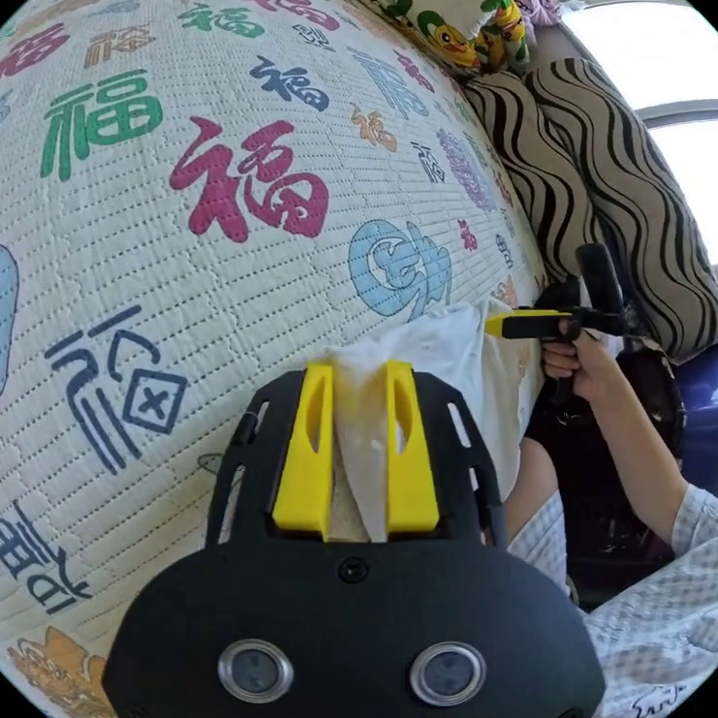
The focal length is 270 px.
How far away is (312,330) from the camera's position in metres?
0.143

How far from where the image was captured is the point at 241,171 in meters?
0.121

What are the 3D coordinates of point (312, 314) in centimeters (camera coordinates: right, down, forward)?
(-2.5, -2.4, 14.4)

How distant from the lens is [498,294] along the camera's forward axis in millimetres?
311

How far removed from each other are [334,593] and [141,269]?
0.438 feet

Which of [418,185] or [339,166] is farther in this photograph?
[418,185]

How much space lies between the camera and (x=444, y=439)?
0.266ft

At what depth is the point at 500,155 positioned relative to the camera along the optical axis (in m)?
0.495

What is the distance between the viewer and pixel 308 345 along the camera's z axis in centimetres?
14.2

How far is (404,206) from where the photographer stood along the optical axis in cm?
20.6

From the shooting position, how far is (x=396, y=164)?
0.208 metres

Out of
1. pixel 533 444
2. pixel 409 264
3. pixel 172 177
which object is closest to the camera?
pixel 172 177

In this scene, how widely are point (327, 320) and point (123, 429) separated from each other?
11.5cm

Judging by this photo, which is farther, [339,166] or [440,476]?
[339,166]

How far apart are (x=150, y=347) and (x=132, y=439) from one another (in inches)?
1.55

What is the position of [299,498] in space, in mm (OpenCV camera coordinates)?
(-16, 37, 65)

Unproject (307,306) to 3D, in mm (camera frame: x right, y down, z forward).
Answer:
(-28, -28, 142)

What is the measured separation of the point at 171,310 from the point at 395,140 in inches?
9.96

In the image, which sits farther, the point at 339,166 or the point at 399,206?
the point at 399,206

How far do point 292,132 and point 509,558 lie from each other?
9.20 inches

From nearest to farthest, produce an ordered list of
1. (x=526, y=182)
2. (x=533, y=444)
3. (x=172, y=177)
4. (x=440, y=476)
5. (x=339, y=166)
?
(x=440, y=476), (x=172, y=177), (x=339, y=166), (x=533, y=444), (x=526, y=182)

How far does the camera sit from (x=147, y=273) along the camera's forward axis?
9.3 cm

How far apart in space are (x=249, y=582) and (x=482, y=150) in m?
0.650
